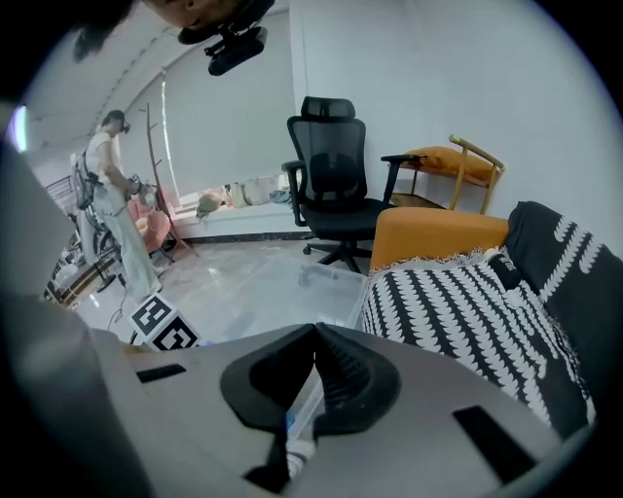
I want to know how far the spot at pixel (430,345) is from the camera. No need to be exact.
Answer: 0.21 meters
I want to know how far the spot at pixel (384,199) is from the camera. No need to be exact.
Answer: 0.90 meters
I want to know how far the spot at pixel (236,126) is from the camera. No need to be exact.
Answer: 1.17 meters
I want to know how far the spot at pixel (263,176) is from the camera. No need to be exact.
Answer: 1.45 meters
